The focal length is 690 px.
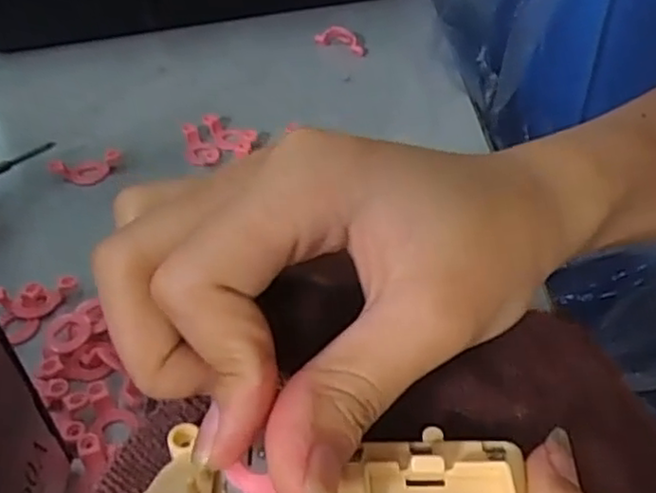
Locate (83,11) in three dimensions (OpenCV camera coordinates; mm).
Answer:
(-152, -146, 431)

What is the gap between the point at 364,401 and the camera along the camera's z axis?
14.3 centimetres

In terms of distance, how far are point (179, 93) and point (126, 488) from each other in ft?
0.976

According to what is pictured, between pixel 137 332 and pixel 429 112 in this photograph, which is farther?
pixel 429 112

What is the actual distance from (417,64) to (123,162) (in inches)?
6.90

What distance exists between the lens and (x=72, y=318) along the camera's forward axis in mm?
264

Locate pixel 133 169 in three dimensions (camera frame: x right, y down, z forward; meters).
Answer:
(-0.100, -0.040, 0.355)

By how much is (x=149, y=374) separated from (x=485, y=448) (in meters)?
0.078

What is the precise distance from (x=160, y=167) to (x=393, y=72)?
0.147 meters

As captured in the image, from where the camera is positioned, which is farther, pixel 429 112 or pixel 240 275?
pixel 429 112

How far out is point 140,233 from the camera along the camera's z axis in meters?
0.148

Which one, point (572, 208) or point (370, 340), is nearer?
point (370, 340)

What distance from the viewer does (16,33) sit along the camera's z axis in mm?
436

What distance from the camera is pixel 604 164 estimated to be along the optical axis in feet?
0.648

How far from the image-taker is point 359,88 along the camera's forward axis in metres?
0.402

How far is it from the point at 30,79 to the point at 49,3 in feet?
0.156

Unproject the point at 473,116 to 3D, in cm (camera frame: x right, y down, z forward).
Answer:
(8.0, -7.2, 38.0)

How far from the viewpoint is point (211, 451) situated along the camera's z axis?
0.140 metres

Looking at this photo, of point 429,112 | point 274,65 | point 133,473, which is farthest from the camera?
point 274,65

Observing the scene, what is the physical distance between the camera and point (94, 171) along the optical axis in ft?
1.144

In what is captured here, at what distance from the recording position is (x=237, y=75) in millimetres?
424

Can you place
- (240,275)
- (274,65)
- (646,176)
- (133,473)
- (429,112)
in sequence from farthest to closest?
(274,65) > (429,112) > (646,176) > (133,473) > (240,275)

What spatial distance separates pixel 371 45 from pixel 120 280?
0.320 metres
